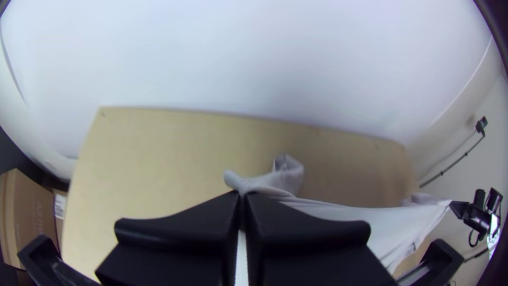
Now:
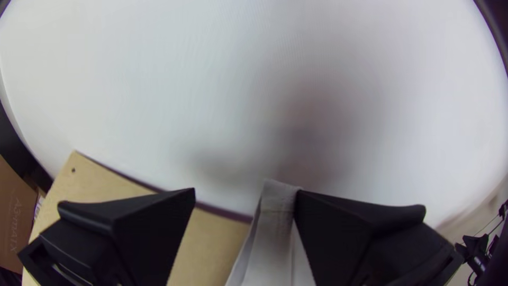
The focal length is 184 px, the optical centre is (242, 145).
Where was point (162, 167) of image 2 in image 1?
[151, 90]
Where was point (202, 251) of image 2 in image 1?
[175, 125]
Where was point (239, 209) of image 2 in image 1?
[190, 103]
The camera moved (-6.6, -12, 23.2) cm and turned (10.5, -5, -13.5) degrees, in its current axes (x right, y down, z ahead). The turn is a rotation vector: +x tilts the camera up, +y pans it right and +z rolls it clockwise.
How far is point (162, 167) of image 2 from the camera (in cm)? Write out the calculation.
Match in image 1: (151, 90)
Lens distortion: too large to triangulate
Depth by eye ≈ 17.3 cm
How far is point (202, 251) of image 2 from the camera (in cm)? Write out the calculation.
Match in image 1: (175, 125)
Lens distortion: too large to triangulate
Depth by eye ≈ 17.3 cm
